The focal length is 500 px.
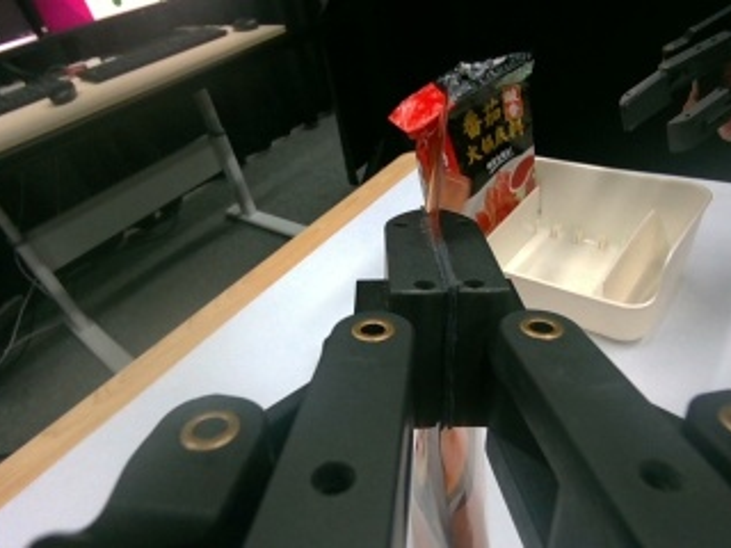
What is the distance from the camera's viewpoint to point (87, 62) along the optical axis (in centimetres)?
160.3

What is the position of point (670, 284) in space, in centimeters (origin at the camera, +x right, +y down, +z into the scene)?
(26.4, 0.9, 41.2)

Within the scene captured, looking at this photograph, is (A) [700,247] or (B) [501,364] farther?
(A) [700,247]

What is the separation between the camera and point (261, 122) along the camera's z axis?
2.65 metres

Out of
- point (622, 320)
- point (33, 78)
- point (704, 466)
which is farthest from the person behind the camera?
point (33, 78)

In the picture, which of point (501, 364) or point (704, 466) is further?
point (501, 364)

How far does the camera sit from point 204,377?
0.50 m

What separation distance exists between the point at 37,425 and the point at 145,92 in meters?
1.00

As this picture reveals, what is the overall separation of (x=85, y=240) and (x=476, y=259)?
1.88 m

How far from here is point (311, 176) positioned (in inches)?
94.65

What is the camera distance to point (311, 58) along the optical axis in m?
2.76

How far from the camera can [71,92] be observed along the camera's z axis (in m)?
1.27

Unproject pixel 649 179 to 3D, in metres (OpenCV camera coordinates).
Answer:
(0.269, -0.090, 0.451)

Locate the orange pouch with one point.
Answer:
[437, 172]

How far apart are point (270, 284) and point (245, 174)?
2088 millimetres

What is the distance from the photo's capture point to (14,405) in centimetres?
155.7

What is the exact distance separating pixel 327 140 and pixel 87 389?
68.03 inches

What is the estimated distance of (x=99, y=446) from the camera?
46.2 centimetres
